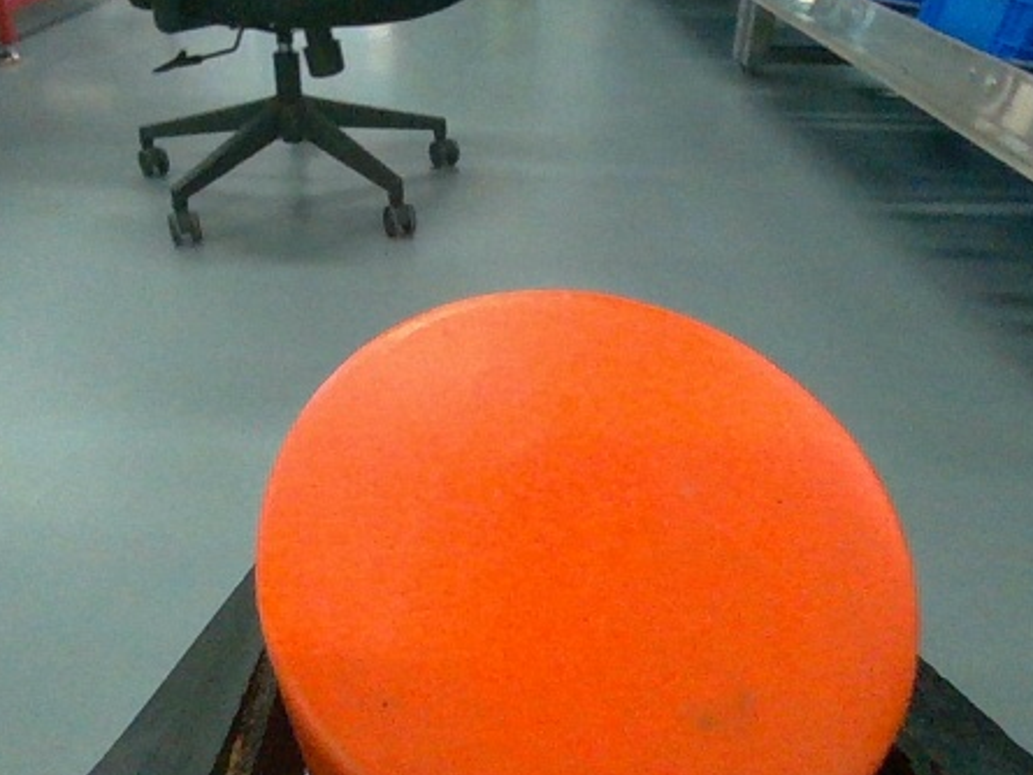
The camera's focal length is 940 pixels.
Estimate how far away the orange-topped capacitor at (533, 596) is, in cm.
6.4
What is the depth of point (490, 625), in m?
0.061
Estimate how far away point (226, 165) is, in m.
1.632
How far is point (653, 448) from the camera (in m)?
0.065
